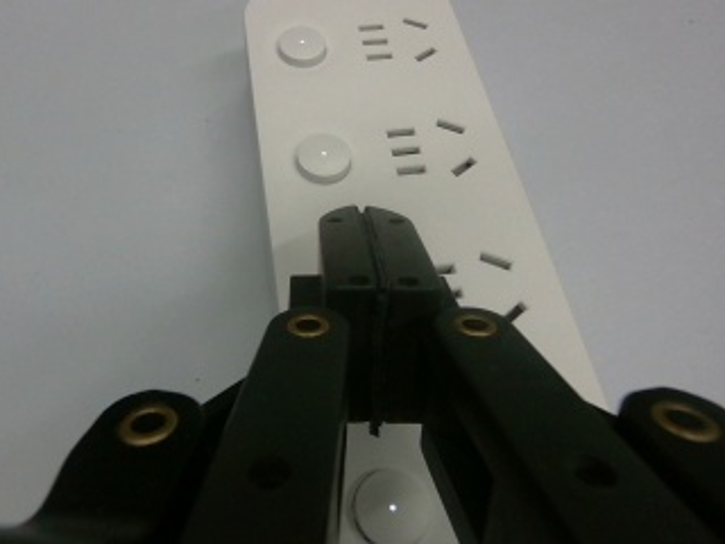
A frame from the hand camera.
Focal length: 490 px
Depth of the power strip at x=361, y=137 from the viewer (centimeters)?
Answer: Approximately 13.4cm.
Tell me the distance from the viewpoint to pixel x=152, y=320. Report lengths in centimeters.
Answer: Approximately 13.8cm.
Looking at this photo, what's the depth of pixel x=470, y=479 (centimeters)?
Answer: Approximately 6.9cm.
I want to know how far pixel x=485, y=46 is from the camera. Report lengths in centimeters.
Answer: Approximately 20.4cm.
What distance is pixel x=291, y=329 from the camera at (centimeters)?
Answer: Approximately 7.4cm.
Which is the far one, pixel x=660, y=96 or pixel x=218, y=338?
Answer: Pixel x=660, y=96.
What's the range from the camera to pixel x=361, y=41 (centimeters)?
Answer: Approximately 15.0cm.
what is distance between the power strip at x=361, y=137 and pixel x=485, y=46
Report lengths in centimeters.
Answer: Approximately 10.2cm.
